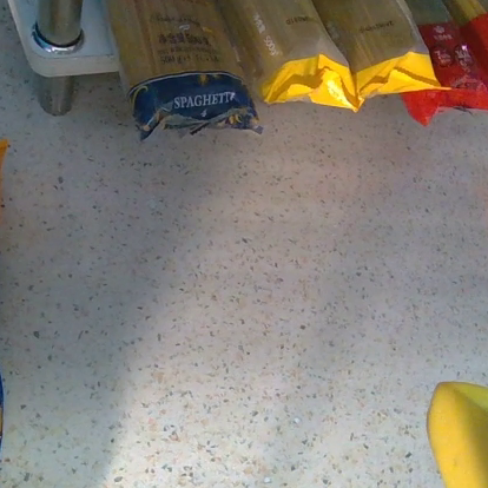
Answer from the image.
If a robot asked for the item further left, in the camera's view, chose wrongly, which did it take, the red packs at (453, 61) or the dark blue pack at (182, 73)?
Options: the dark blue pack | the red packs
-> the red packs
If this photo were flipped left-to-right, on which side would the red packs at (453, 61) appear, left or right?
Options: left | right
-> left
